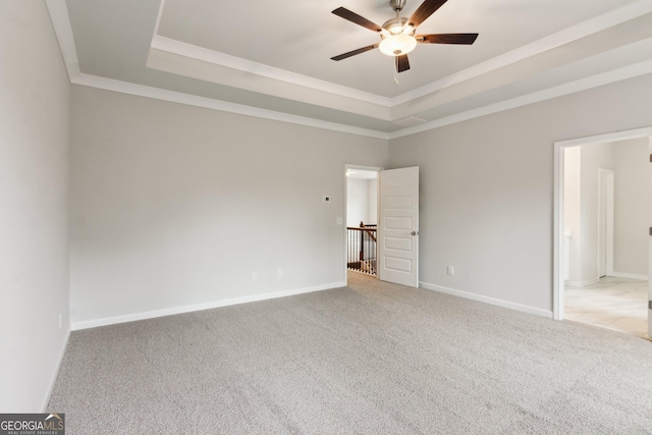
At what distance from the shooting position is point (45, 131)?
2289mm

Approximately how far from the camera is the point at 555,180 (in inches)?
155

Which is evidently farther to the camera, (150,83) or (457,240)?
(457,240)

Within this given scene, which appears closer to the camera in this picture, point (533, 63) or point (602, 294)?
point (533, 63)

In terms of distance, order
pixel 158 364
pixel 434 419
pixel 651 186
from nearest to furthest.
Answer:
pixel 434 419
pixel 158 364
pixel 651 186

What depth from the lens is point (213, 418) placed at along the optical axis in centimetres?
207

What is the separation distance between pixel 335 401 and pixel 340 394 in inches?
3.7

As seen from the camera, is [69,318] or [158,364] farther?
[69,318]

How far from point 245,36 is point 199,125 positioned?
4.62ft

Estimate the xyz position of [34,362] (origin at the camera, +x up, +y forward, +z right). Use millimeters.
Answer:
(-852, 1938, -1720)

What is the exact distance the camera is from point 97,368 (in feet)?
8.84

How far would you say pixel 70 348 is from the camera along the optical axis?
3053 millimetres

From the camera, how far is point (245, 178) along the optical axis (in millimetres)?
4652

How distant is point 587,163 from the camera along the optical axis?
19.1 ft

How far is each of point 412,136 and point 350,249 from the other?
4.19 m

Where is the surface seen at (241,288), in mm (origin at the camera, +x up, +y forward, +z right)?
(-1006, 4641, -1185)

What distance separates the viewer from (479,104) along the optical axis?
14.7 feet

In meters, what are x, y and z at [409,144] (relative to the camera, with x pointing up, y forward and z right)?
(1.30, 5.82, 1.47)

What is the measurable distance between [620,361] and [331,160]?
4.24 metres

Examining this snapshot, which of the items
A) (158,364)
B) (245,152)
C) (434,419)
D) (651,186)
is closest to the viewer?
(434,419)

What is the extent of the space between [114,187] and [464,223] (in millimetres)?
4679

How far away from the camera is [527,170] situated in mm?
4215

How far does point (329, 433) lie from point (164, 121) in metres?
3.82
